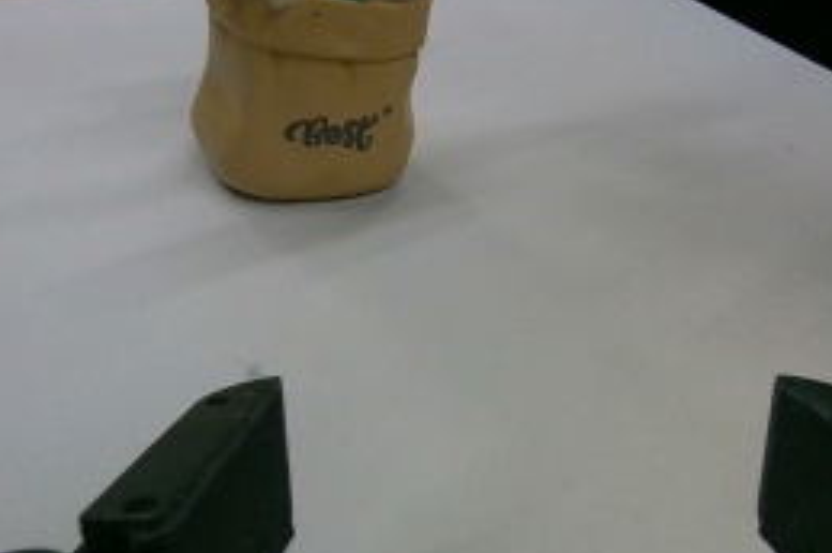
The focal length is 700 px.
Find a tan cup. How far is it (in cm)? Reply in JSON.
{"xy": [303, 126], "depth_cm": 24.0}
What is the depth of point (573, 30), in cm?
46.4
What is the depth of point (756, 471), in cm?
22.1
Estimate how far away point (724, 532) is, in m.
0.202
